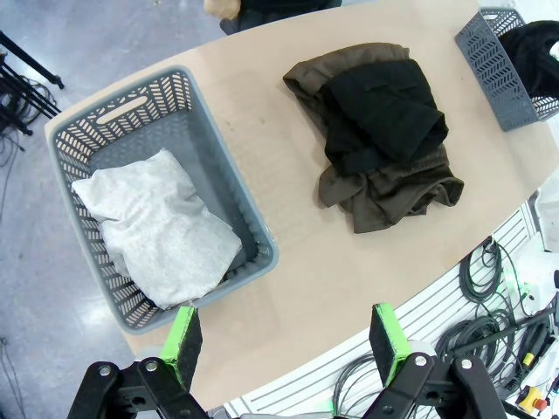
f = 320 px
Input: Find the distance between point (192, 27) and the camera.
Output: about 143.7 cm
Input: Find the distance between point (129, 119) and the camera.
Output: about 44.2 cm
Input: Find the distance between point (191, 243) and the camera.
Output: about 38.8 cm
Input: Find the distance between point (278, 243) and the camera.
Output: about 51.3 cm
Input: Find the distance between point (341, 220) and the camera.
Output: about 53.4 cm
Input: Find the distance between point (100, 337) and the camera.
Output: about 122.3 cm
